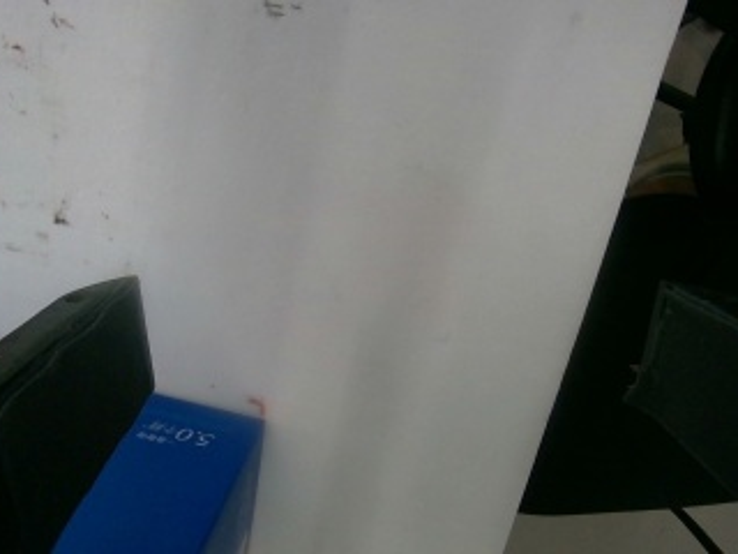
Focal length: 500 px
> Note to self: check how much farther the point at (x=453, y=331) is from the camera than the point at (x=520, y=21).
0.037 metres
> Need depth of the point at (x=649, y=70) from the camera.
0.208 metres
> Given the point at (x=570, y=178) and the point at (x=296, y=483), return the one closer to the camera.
The point at (x=570, y=178)
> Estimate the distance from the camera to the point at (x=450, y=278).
0.235 metres
